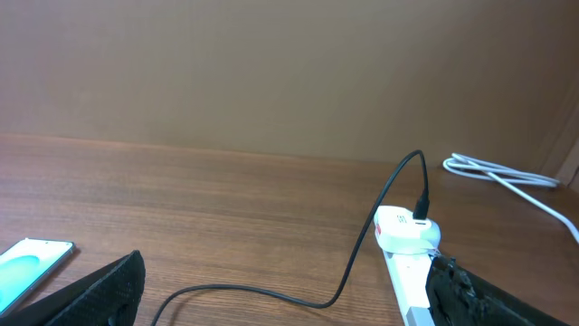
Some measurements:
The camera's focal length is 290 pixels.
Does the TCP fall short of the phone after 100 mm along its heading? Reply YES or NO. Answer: YES.
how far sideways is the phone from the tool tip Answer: 284 mm left.
